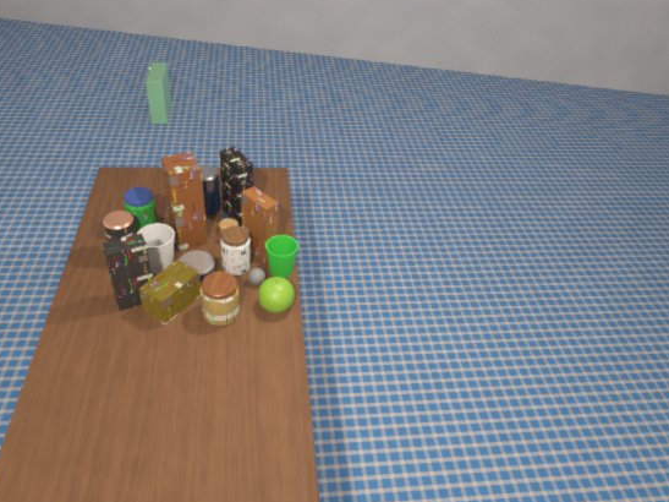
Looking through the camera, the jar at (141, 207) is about 1306 mm away.
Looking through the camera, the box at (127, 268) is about 1147 mm away.
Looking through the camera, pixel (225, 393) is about 1084 mm away.
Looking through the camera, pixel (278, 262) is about 1284 mm away.
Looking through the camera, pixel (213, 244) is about 1397 mm away.
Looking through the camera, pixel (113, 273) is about 1136 mm away.
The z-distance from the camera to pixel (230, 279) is 1179 mm.
